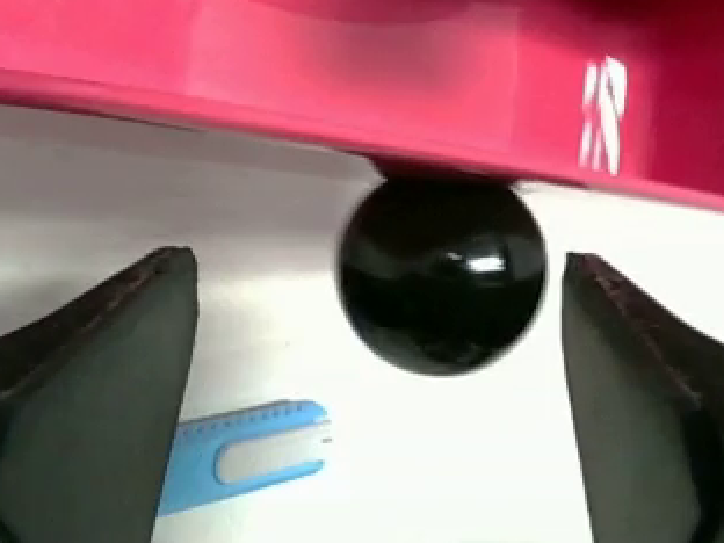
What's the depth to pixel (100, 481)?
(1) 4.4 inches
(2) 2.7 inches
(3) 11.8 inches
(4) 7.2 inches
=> 1
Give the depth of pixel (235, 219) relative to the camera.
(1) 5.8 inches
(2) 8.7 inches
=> 2
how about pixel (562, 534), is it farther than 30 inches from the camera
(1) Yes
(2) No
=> 2
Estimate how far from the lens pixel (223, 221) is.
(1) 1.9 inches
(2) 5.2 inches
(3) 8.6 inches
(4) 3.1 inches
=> 3
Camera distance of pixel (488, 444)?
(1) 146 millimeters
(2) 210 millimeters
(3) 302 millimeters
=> 3
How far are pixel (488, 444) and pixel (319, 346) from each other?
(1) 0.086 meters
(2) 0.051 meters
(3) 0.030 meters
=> 1
